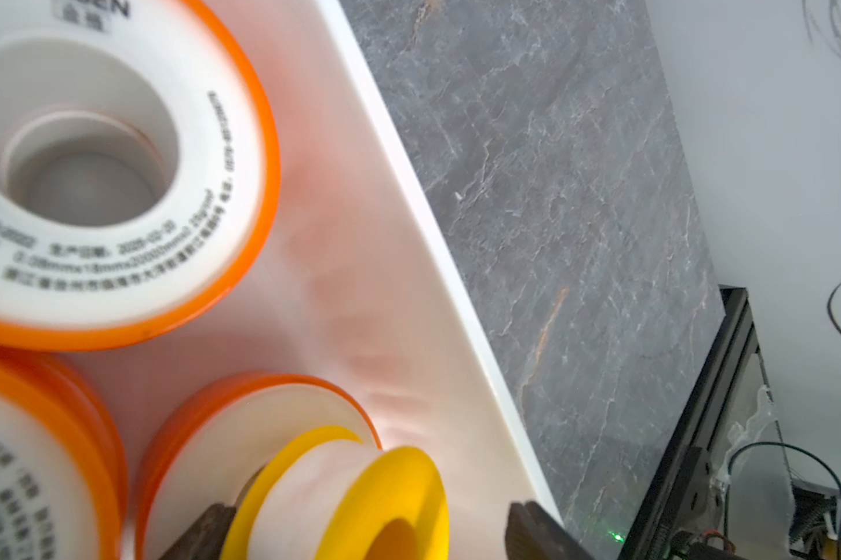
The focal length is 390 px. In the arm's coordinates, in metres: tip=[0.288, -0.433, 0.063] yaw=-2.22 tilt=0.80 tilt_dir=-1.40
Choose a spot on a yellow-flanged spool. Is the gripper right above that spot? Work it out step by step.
Yellow-flanged spool: pixel (335, 542)
Going straight down, the gripper lands at: (371, 519)
Error right in the picture ≈ -0.018 m
Error up in the picture ≈ 0.006 m, ignoring height (the point only appears below the landing spot because of the viewpoint)
Picture right, in the arm's axes = (cos(yaw), sin(yaw)) = (cos(-2.22), sin(-2.22)) = (-0.605, -0.797)
Picture up, in the arm's axes = (-sin(yaw), cos(yaw)) = (0.797, -0.605)
Move = error right × picture right + error up × picture up = -0.018 × (-0.605, -0.797) + 0.006 × (0.797, -0.605) = (0.016, 0.011) m
New position = tip + move = (0.288, -0.433) + (0.016, 0.011) = (0.304, -0.422) m
Distance to move = √(0.016² + 0.011²) = 0.019 m
Lined up (within 0.02 m)? 0.019 < 0.02, so yes
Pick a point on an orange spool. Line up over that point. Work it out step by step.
Orange spool: pixel (240, 429)
Going straight down, the gripper lands at: (371, 519)
Error right in the picture ≈ -0.027 m
Error up in the picture ≈ 0.020 m
Picture right, in the arm's axes = (cos(yaw), sin(yaw)) = (cos(-2.22), sin(-2.22)) = (-0.605, -0.797)
Picture up, in the arm's axes = (-sin(yaw), cos(yaw)) = (0.797, -0.605)
Move = error right × picture right + error up × picture up = -0.027 × (-0.605, -0.797) + 0.020 × (0.797, -0.605) = (0.032, 0.009) m
New position = tip + move = (0.288, -0.433) + (0.032, 0.009) = (0.320, -0.424) m
Distance to move = √(0.032² + 0.009²) = 0.033 m
Already lined up (within 0.02 m)? 0.033 ≥ 0.02, so no
